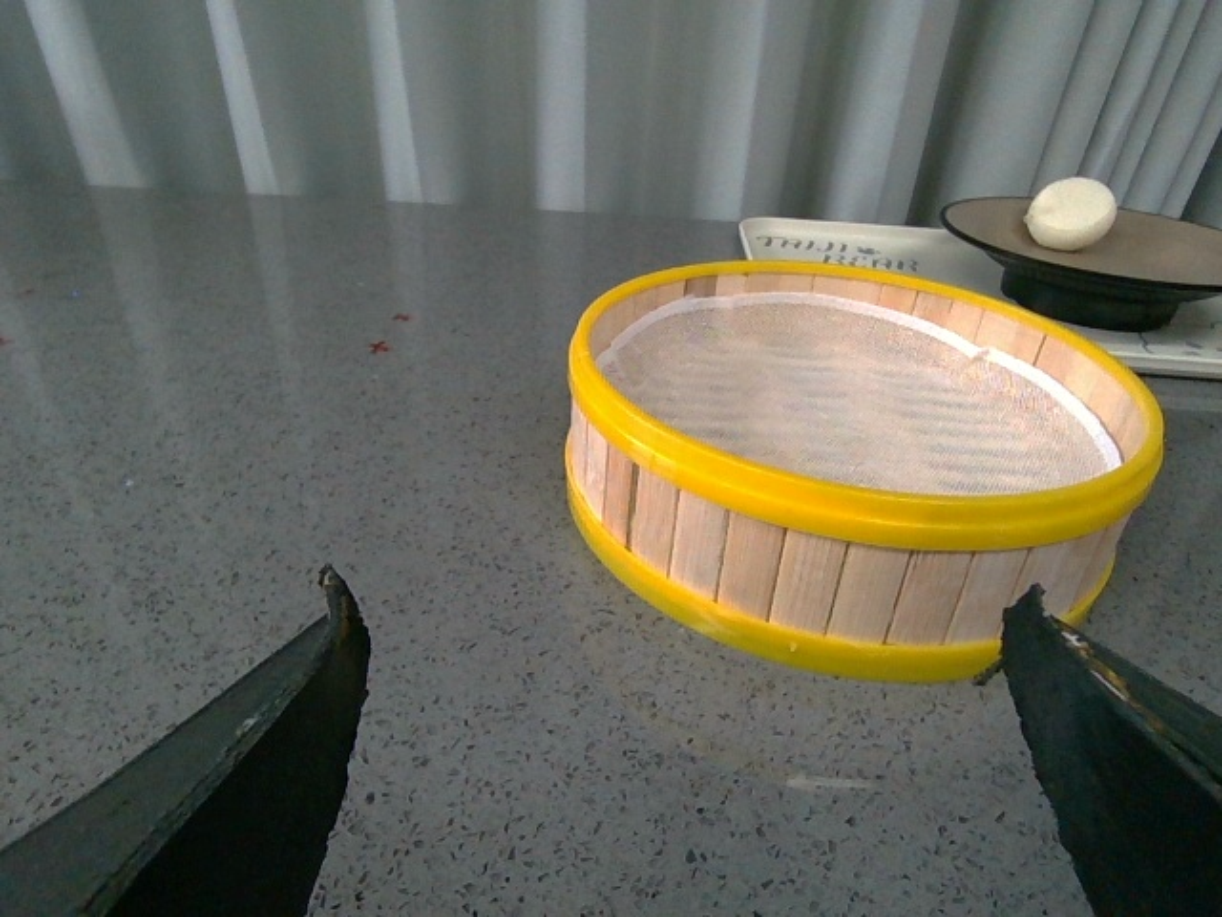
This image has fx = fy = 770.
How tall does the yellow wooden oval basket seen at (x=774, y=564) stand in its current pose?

6.4 cm

